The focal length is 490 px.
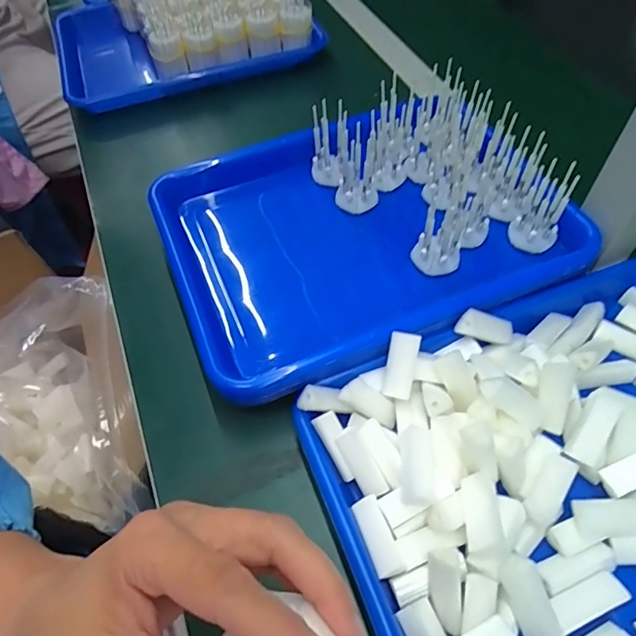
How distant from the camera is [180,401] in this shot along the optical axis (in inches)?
16.51

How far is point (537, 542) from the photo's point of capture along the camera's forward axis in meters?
0.304

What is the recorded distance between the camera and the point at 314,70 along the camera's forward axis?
2.090 feet

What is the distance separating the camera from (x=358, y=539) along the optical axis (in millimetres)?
299

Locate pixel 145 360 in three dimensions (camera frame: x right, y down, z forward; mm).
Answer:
(-151, 37, 425)

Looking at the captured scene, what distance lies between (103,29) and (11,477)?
66.5 centimetres

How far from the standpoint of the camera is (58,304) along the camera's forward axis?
57.3 centimetres

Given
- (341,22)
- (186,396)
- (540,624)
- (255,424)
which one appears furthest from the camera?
(341,22)

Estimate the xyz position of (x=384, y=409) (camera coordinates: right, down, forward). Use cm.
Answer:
(4.7, 6.5, 34.6)

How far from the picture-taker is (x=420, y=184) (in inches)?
18.34

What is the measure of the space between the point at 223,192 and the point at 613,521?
0.413 m

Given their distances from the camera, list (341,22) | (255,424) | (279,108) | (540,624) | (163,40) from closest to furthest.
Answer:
1. (540,624)
2. (255,424)
3. (163,40)
4. (279,108)
5. (341,22)

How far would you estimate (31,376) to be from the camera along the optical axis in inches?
24.46

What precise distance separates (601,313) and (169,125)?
523mm

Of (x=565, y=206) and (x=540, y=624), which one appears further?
(x=565, y=206)

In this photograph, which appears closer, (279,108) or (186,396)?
(186,396)

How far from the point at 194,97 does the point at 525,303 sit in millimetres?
474

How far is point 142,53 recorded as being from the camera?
705 mm

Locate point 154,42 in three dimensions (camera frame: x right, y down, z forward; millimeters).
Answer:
(-196, -331, 584)

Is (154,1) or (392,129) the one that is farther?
(154,1)

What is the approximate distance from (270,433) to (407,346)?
12.3 centimetres

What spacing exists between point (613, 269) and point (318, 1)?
0.703 m

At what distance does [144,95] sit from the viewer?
593 mm
